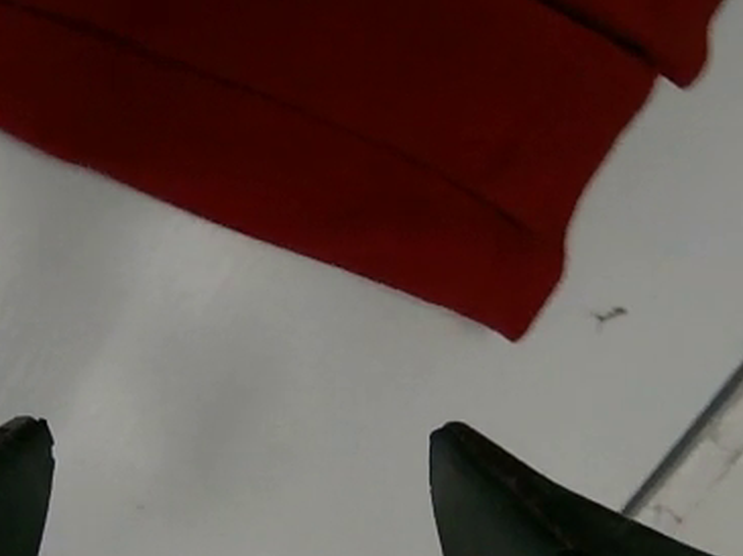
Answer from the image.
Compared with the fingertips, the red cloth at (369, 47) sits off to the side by 3.3 cm right.
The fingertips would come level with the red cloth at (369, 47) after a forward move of 11.6 cm.
